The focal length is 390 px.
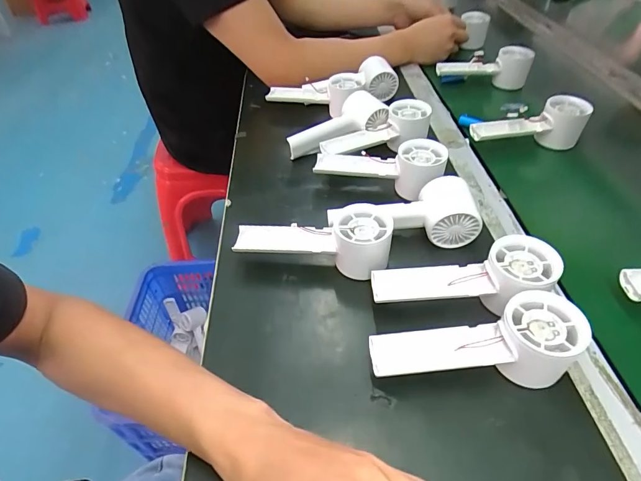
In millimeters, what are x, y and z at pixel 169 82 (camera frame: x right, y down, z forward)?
(-285, -298, 741)

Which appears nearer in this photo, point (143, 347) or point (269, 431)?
point (269, 431)

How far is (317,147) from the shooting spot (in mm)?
549

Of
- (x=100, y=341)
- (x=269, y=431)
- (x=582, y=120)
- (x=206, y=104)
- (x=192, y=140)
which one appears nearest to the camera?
(x=269, y=431)

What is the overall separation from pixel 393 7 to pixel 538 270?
687 millimetres

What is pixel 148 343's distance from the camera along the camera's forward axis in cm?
31.7

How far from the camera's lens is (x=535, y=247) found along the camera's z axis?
35.1cm

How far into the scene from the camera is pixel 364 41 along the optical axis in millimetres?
739

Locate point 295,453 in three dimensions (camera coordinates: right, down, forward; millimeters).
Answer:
(-14, 120, 222)

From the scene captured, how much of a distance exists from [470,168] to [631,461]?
357mm

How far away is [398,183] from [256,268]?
0.205m

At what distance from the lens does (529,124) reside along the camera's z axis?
1.814 ft

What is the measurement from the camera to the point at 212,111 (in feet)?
2.377

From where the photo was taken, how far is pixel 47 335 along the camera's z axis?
0.314 meters

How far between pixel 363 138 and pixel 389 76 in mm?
162

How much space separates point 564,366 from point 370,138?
1.184 ft

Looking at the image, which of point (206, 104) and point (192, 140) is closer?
point (206, 104)

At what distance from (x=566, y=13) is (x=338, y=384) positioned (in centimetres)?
132.9

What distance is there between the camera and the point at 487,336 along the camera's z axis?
0.316 metres

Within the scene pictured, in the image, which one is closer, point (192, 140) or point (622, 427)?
point (622, 427)

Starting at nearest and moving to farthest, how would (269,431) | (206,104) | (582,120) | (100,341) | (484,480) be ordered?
(269,431) < (484,480) < (100,341) < (582,120) < (206,104)

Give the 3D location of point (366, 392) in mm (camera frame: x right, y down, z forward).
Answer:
(37, 122, 317)

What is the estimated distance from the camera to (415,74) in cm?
72.1
